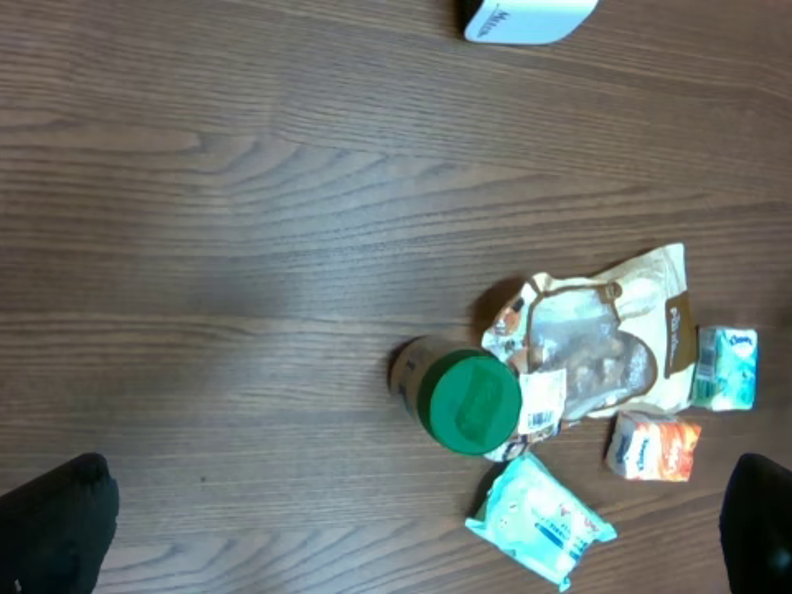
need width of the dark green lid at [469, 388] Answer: Probably around 2.6 in.
